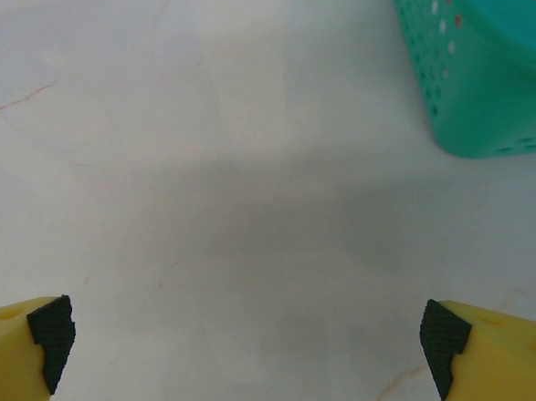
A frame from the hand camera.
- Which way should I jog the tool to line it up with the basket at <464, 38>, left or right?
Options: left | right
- right
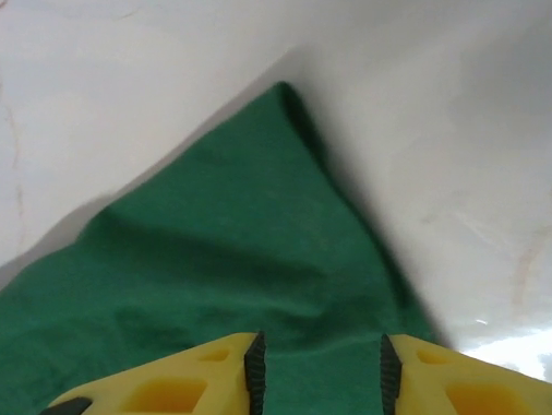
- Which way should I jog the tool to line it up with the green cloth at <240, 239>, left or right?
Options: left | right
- left
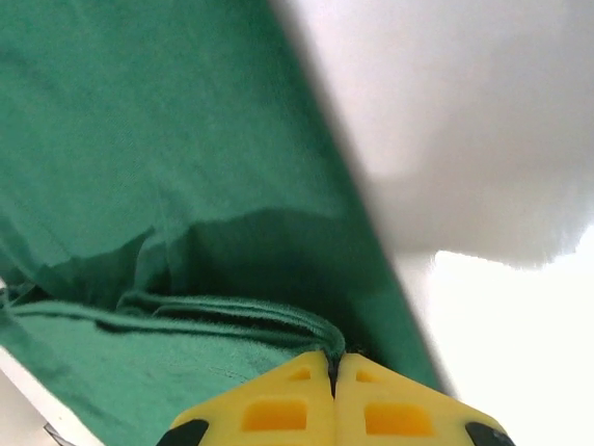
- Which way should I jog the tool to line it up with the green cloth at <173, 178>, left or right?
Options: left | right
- left
